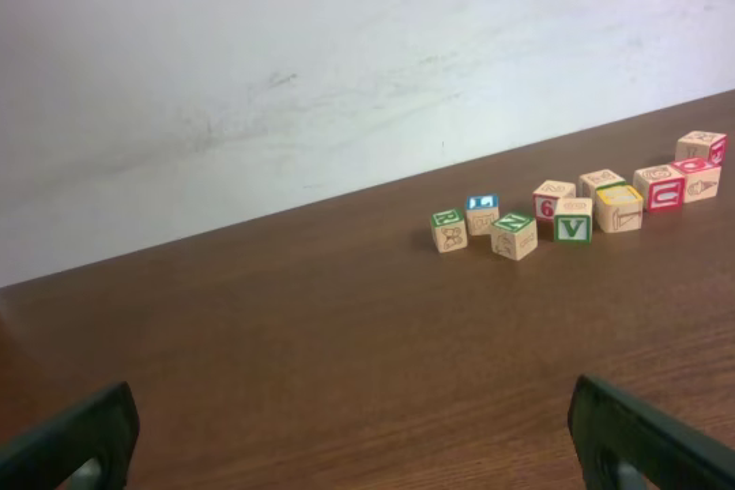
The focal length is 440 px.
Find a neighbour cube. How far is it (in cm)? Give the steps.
Pixel: (513, 229)
Endpoints: (513, 213), (513, 259)
Size in the image = 259 - 213 = 46 px
Physical size ~ 4.3 cm
Depth = focal length * physical size / size in the image = 440 * 4.3 / 46 = 41.1 cm
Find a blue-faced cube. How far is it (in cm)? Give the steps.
Pixel: (483, 213)
Endpoints: (482, 196), (482, 234)
Size in the image = 234 - 196 = 38 px
Physical size ~ 3.8 cm
Depth = focal length * physical size / size in the image = 440 * 3.8 / 38 = 44.0 cm
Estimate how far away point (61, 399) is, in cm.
39.4
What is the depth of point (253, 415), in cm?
32.5
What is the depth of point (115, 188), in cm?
58.9
